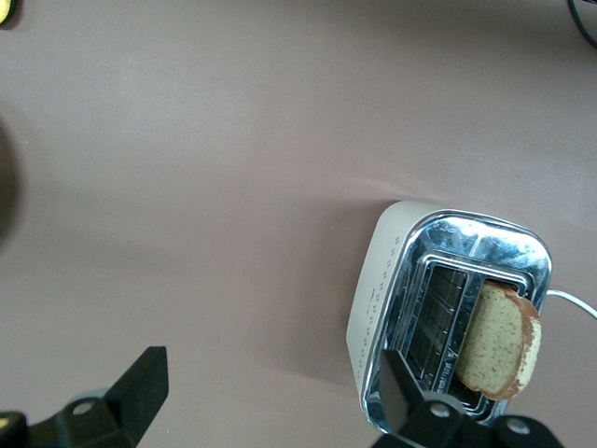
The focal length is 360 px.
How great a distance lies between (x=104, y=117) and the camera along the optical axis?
1.691ft

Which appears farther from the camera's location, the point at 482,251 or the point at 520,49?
the point at 520,49

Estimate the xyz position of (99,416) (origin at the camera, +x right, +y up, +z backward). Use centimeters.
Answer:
(-5.8, -5.5, -10.3)

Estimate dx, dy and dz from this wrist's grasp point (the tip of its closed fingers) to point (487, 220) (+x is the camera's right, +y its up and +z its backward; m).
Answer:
(0.192, 0.064, -0.185)

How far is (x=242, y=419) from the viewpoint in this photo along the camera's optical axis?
1.876 feet

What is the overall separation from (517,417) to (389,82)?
1.579 feet

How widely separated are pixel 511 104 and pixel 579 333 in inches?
14.17

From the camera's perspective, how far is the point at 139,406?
123 millimetres

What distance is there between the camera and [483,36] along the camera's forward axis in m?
0.493

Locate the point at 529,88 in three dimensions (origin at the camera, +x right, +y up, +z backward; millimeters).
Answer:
(320, 192, -500)

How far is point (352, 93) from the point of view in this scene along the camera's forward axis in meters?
0.505

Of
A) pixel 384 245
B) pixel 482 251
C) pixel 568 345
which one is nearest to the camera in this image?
pixel 482 251

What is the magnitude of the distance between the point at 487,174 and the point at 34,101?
65.9 cm

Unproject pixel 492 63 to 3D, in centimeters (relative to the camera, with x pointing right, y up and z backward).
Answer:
(26.7, 22.5, -49.7)

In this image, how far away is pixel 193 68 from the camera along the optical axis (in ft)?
1.656

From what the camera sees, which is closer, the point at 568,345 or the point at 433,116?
the point at 433,116

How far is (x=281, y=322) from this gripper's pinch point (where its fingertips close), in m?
0.396

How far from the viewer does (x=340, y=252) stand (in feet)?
1.752

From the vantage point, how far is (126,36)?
501mm

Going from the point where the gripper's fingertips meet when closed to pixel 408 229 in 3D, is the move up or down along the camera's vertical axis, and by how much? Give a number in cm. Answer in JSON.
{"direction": "up", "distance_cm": 5.6}

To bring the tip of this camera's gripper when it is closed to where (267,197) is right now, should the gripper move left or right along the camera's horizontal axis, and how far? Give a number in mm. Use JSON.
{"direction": "left", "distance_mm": 38}

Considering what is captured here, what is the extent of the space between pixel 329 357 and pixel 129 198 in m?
0.385

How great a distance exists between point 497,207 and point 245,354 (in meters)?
0.436

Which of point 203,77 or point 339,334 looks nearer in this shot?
point 203,77

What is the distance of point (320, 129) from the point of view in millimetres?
512

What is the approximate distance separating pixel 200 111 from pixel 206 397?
437 mm

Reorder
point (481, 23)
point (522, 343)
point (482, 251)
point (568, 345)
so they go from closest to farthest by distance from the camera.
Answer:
point (522, 343), point (482, 251), point (481, 23), point (568, 345)
